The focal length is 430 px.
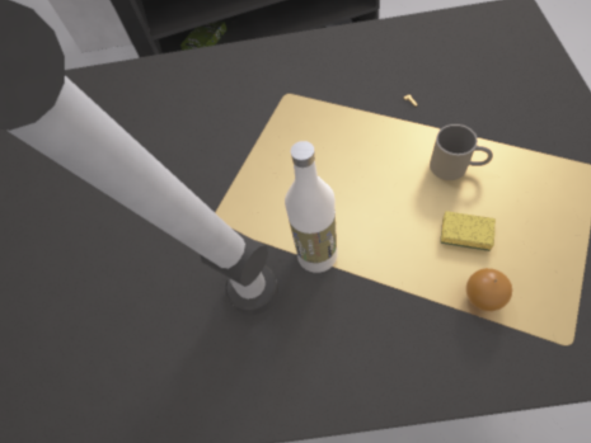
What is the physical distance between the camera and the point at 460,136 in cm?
85.2

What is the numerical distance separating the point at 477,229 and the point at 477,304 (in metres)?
0.15

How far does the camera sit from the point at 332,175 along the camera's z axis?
902mm

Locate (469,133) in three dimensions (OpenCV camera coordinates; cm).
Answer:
(33.4, -16.8, 83.0)

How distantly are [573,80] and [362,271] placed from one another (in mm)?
662

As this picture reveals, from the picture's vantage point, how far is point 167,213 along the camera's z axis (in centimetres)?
43.5

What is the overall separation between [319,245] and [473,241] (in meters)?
0.29

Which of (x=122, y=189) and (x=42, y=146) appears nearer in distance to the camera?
(x=42, y=146)

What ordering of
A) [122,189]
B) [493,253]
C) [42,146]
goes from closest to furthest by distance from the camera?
[42,146], [122,189], [493,253]

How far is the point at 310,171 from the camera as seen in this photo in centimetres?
57.5

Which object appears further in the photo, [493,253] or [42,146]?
[493,253]

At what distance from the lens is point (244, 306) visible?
2.424 feet

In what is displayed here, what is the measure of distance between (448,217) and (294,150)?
14.96 inches

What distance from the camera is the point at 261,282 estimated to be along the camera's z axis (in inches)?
28.62

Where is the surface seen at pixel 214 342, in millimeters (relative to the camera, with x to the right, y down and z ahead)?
(-142, 211, 748)

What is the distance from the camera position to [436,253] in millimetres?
788

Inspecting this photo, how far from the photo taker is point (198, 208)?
0.48 meters
